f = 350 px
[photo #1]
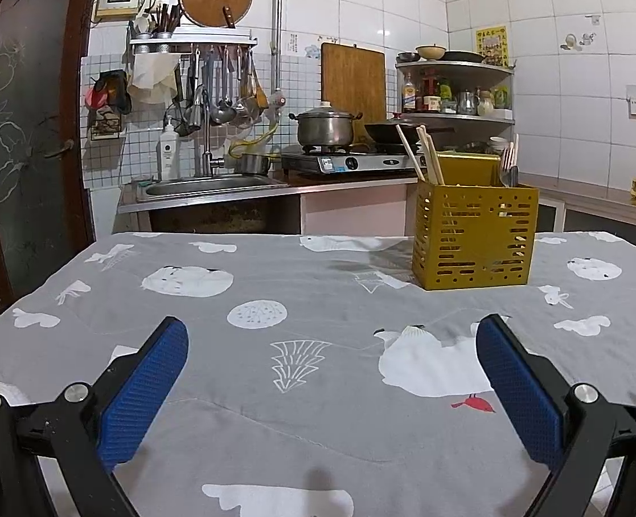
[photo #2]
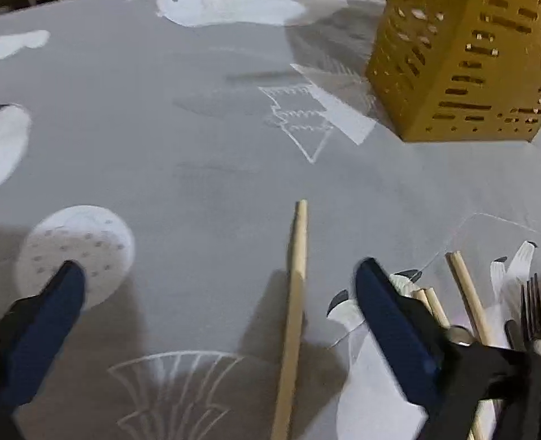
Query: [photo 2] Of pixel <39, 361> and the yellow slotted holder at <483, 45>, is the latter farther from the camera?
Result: yes
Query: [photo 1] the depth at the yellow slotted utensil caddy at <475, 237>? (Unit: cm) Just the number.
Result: 40
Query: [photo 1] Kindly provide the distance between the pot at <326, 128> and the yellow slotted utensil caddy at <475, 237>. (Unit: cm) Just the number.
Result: 111
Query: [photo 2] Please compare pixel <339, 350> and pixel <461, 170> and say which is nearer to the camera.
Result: pixel <339, 350>
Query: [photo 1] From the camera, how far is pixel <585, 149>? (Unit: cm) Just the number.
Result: 144
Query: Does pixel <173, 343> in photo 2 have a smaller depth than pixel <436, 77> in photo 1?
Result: yes
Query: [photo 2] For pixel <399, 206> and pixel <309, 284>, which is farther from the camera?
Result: pixel <399, 206>
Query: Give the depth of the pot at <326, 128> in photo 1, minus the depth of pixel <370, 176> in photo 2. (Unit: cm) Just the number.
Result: 119
